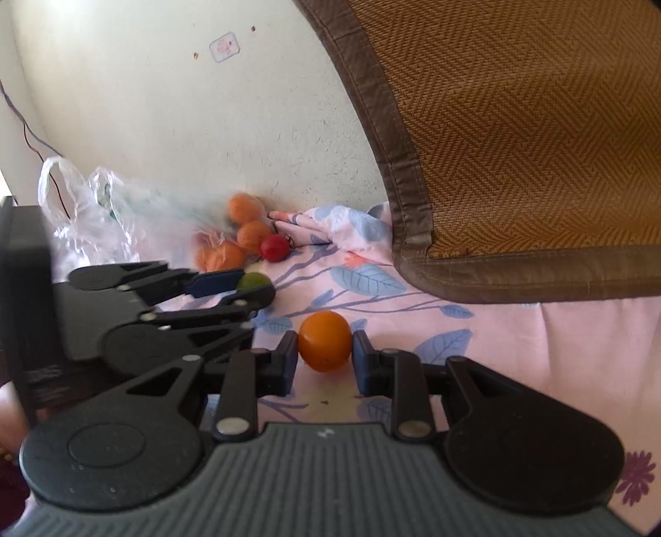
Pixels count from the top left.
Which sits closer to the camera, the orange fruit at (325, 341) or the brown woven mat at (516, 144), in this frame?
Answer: the orange fruit
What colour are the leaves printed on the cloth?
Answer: The printed leaves are blue.
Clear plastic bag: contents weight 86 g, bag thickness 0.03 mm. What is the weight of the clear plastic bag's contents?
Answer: The contents of the clear plastic bag weigh 86 g.
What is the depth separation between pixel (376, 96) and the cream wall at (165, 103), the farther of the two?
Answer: 8.5 centimetres
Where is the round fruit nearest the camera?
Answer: It is between the two tips of the gripper.
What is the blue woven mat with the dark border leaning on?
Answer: The woven mat is brown, not blue.
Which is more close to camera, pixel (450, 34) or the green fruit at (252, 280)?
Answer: pixel (450, 34)
